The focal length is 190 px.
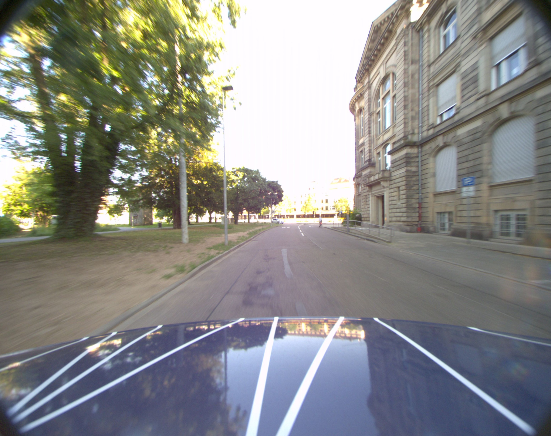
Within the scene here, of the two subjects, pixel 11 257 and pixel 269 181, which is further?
pixel 269 181

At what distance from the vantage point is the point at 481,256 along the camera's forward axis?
774 centimetres

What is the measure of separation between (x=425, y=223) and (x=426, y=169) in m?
3.87

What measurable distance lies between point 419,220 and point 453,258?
26.1 feet

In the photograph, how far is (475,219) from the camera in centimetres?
1053

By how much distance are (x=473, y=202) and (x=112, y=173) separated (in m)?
20.0

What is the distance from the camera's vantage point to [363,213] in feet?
71.9

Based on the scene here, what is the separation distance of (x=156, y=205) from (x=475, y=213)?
90.1 ft

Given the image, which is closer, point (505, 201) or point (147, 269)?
point (147, 269)

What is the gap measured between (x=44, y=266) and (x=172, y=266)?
367cm

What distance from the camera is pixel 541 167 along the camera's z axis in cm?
785

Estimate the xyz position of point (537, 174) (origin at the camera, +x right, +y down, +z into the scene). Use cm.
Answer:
(1070, -187, 793)

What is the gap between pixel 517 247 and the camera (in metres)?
8.54

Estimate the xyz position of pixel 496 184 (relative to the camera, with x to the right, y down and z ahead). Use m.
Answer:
(11.14, -1.82, 9.81)

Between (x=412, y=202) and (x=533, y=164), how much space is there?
20.7 feet

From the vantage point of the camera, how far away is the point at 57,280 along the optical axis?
16.1 ft

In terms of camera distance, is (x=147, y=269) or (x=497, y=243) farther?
(x=497, y=243)

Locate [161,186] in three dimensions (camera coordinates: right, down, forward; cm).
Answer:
(-1317, -381, 2205)

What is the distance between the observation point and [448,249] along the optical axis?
9.29 metres

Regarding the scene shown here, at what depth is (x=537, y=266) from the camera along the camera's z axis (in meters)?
6.30

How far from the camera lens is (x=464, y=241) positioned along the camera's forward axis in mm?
10960

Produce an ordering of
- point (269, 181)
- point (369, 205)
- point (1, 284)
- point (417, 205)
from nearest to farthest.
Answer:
point (1, 284) < point (417, 205) < point (369, 205) < point (269, 181)

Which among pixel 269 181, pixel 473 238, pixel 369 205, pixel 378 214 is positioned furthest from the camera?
pixel 269 181
